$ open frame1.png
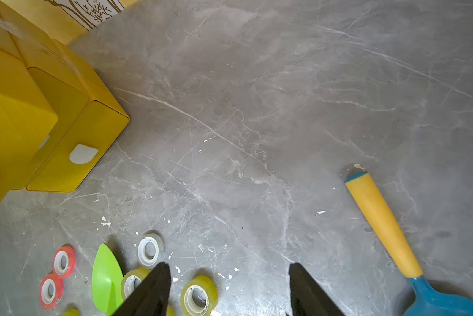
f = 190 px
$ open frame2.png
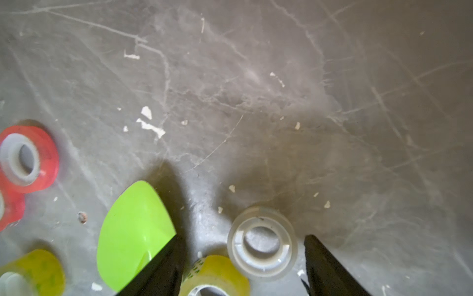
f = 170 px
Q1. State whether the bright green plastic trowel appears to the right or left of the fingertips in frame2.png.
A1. left

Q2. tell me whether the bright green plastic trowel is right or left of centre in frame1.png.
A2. left

